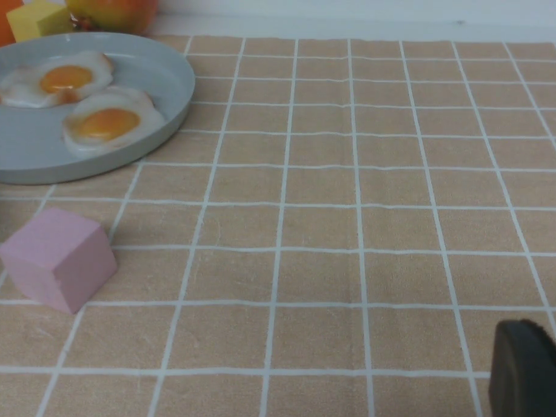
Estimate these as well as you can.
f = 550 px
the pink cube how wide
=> Looks like 52 mm.
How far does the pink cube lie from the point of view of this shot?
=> 261 mm.
